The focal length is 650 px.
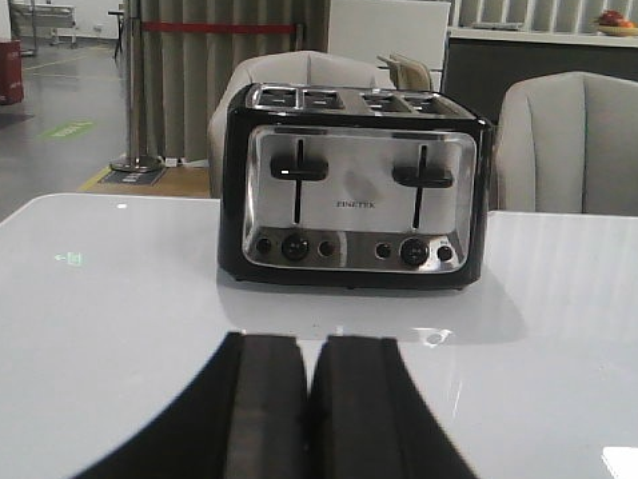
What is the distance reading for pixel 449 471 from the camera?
0.259 ft

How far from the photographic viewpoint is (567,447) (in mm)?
436

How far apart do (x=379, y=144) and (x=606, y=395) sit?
0.921 feet

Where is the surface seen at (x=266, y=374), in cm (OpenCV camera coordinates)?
(-0.8, 2.0, 9.9)

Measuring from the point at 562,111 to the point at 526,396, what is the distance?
104.8 centimetres

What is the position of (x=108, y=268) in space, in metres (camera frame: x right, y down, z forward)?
(-0.218, 0.030, 0.678)

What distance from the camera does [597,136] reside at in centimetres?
141.6

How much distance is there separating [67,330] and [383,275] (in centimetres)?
28.9

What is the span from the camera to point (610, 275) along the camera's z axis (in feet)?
2.435

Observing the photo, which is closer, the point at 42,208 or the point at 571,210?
the point at 42,208

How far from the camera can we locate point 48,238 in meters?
0.750

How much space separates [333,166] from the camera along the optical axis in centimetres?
61.1

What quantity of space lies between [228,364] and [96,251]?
2.167 ft

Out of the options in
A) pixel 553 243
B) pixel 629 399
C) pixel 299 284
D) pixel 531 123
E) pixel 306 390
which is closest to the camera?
pixel 306 390

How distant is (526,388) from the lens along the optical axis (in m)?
0.501

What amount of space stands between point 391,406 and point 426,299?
1.865 ft

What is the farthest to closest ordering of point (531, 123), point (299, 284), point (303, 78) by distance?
point (303, 78) → point (531, 123) → point (299, 284)

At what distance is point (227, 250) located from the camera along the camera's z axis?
2.102ft

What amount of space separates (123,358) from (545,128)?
1.120m

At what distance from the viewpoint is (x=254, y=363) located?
10.2 cm

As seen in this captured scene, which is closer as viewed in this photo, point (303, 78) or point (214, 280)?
point (214, 280)

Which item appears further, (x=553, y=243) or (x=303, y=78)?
(x=303, y=78)

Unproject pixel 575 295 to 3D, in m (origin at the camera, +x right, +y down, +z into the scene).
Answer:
(0.264, 0.058, 0.680)
